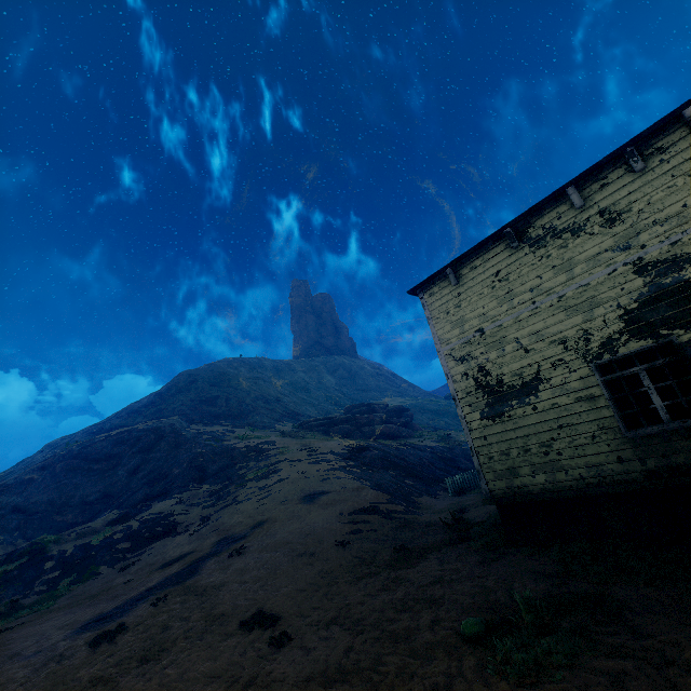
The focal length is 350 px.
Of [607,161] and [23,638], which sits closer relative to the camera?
[607,161]

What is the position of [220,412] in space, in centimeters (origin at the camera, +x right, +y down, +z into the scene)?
(-1431, 775, 3966)

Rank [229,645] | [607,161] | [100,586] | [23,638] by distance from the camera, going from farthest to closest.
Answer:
[100,586] → [23,638] → [607,161] → [229,645]

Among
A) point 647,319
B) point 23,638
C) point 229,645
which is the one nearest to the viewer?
point 229,645

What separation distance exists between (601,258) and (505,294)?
6.72 feet

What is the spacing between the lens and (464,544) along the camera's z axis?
9.17m

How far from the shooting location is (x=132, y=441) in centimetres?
2884

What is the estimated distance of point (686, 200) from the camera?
630 cm

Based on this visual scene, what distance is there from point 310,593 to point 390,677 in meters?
4.14

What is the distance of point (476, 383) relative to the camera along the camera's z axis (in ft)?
29.8

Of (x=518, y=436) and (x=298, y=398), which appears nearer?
(x=518, y=436)

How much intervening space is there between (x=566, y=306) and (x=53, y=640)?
47.5 feet

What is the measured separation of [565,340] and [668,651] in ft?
17.9

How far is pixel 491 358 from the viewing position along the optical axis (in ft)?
28.9

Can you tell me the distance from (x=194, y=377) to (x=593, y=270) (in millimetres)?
48347

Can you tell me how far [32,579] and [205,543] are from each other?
994 cm

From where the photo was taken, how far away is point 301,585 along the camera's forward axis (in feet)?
26.8

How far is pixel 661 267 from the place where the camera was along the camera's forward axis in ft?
21.3

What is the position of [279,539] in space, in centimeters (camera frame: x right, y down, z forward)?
(-225, 656, 1170)

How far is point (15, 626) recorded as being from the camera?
10.9 m

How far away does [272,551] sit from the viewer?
1084cm

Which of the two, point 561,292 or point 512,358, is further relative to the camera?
point 512,358

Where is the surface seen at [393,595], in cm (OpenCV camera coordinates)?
(94, 489, 676)
